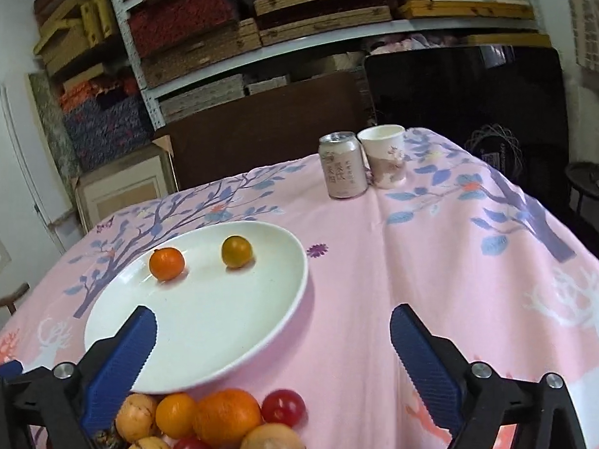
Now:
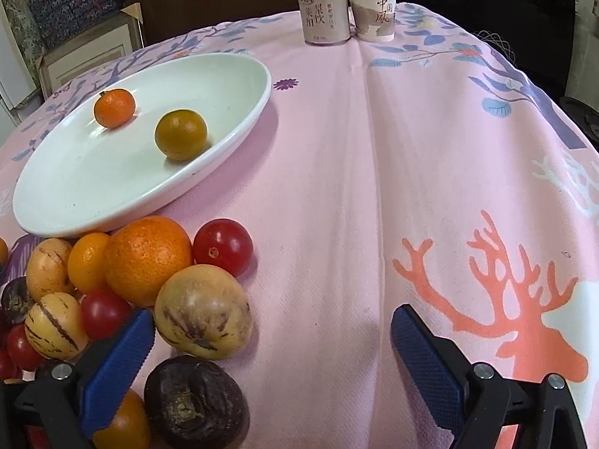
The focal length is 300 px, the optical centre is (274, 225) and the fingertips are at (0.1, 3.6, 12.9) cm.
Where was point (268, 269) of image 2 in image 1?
[316, 420]
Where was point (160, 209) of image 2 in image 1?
[229, 376]
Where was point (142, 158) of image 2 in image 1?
[201, 320]
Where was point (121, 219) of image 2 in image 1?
[200, 386]
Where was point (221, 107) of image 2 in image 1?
[265, 278]
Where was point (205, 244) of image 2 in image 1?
[271, 408]
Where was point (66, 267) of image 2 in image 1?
[154, 417]
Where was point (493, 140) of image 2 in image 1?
[491, 282]
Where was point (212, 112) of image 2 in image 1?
[258, 283]
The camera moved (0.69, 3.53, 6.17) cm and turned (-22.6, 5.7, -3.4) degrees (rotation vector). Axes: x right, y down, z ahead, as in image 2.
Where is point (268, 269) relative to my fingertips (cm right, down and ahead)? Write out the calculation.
Match in image 1: (316, 420)
Lens distortion: too large to triangulate
Estimated depth ≈ 14.9 cm
Right of the camera = (x - centre x) × depth / focal length = (268 - 274) × 14.9 / 300 = -0.3 cm
Down from the camera = (y - centre y) × depth / focal length = (269 - 225) × 14.9 / 300 = 2.2 cm
From the fingertips = (right, down, depth) - fingertips = (-0.3, 2.2, 14.9) - (0.1, 3.6, 12.9) = (-0.4, -1.4, 2.0) cm
Would the fingertips close on that exact spot? no
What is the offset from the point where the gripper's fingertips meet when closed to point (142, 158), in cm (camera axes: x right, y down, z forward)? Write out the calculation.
Match in image 1: (201, 320)
Lens distortion: too large to triangulate
Estimated depth ≈ 22.5 cm
Right of the camera ≈ -10.9 cm
Down from the camera ≈ -5.5 cm
From the fingertips = (right, down, depth) - fingertips = (-10.9, -5.5, 22.5) - (0.1, 3.6, 12.9) = (-11.0, -9.1, 9.6) cm
Would the fingertips close on that exact spot? no
